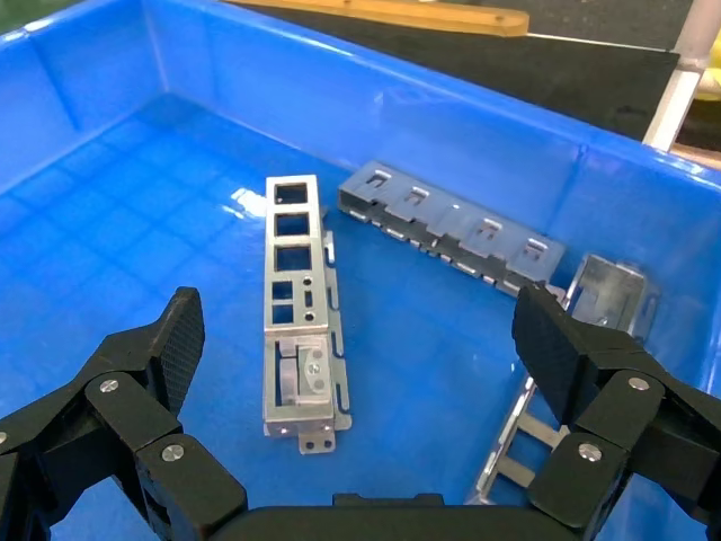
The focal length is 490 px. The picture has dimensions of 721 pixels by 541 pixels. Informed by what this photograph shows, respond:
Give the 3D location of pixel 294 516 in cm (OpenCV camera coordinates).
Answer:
(-1.0, 3.6, 6.9)

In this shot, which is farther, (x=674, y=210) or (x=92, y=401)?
(x=674, y=210)

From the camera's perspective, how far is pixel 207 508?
73 millimetres

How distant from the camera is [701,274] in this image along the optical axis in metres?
0.20

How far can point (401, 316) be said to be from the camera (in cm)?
23.3

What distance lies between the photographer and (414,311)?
0.23 meters

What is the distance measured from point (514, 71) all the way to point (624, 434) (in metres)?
0.38

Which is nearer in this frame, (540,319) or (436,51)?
(540,319)

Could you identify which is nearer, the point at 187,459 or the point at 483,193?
the point at 187,459

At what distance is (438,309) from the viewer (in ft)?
0.77

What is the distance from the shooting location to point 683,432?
0.335 feet

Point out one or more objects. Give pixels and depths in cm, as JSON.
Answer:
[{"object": "bracket", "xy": [611, 292], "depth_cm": 22.6}, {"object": "wider tabbed plate", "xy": [453, 227], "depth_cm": 24.6}]

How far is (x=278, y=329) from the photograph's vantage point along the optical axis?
0.19 meters

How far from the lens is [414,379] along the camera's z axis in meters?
0.21

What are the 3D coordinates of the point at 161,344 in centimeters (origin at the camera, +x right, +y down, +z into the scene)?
(-5.0, 1.8, 11.9)

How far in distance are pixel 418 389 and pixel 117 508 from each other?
12.6 centimetres

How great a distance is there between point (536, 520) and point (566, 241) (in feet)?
0.64

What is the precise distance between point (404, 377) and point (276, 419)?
0.06 meters
